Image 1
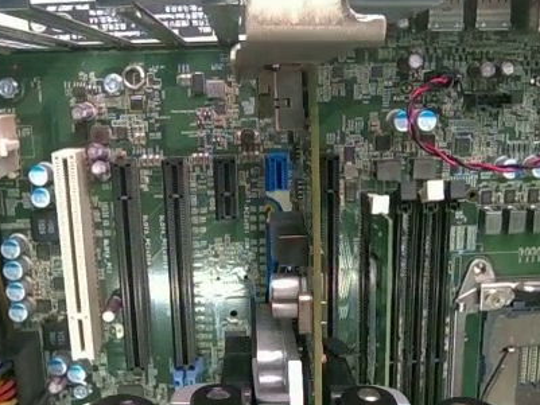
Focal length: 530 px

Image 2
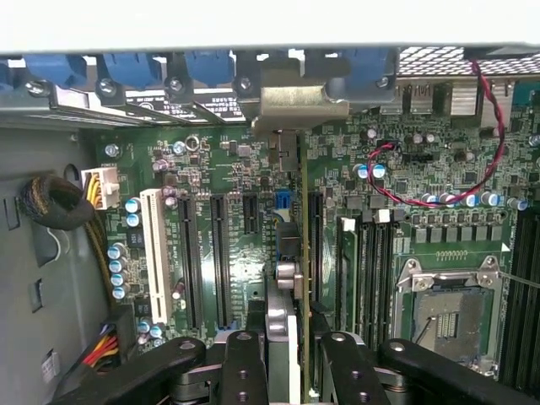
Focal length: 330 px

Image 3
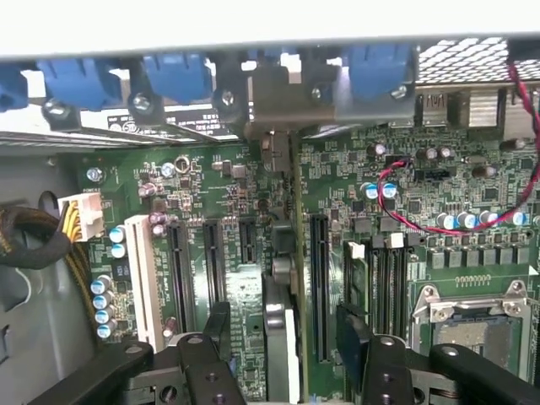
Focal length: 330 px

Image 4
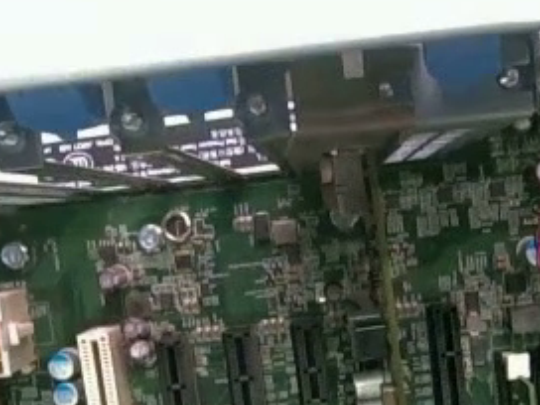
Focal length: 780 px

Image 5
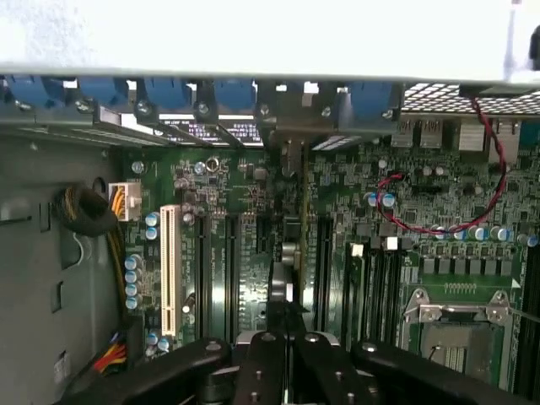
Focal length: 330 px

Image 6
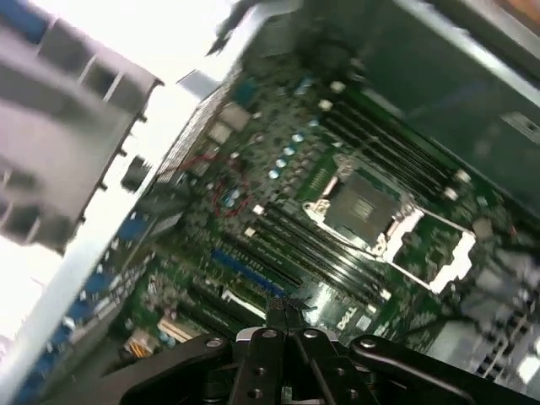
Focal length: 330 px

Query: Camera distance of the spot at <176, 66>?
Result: About 0.328 m.
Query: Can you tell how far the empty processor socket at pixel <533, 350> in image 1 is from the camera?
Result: About 0.241 m.
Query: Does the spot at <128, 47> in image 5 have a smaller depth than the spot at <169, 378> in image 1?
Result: Yes.
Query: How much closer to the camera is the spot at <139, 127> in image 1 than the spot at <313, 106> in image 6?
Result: 0.104 m.
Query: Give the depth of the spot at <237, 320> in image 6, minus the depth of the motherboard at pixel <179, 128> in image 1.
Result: 0.116 m.
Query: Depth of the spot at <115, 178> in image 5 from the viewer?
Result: About 0.224 m.
